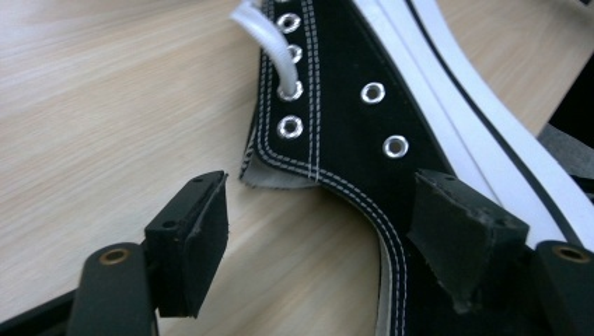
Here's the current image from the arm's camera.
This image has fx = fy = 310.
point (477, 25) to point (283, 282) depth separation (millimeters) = 151
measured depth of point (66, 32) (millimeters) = 178
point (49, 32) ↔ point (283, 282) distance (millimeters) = 193
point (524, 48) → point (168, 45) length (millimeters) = 320
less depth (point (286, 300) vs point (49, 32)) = point (286, 300)
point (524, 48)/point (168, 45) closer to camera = point (168, 45)
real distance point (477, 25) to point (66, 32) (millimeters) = 334
